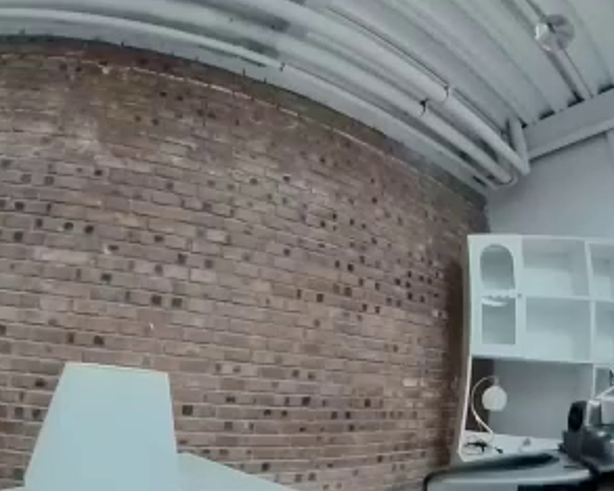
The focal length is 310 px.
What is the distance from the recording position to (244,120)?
1.633 meters

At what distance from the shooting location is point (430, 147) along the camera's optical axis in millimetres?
2391

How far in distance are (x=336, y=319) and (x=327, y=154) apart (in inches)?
35.84

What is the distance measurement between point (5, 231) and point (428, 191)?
8.068 ft

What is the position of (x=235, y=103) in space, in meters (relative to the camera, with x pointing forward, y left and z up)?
(1.642, 0.323, 0.739)

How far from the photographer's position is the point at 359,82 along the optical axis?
1856 millimetres

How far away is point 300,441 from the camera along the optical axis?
1.294 m

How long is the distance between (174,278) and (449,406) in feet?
6.257

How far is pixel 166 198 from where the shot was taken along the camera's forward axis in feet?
4.156

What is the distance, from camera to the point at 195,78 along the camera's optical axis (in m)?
1.566

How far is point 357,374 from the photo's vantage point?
1574mm

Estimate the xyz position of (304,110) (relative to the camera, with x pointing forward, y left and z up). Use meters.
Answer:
(1.908, -0.016, 0.773)

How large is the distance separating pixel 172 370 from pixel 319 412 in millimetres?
736

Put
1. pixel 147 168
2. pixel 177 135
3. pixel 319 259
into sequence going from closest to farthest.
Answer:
pixel 147 168, pixel 177 135, pixel 319 259

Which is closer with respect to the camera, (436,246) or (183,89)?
(183,89)

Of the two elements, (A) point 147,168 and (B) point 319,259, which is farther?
(B) point 319,259

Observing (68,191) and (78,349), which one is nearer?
(78,349)

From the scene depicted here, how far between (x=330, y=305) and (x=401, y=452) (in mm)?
979

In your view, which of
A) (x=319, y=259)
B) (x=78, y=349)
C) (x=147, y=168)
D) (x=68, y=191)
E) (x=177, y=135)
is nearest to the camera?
(x=78, y=349)

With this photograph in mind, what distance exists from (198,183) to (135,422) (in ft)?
3.940

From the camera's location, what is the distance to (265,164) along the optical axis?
161.0 cm

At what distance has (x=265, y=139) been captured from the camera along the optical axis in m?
1.665

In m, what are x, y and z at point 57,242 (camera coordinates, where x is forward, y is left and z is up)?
(0.960, 0.904, 0.067)
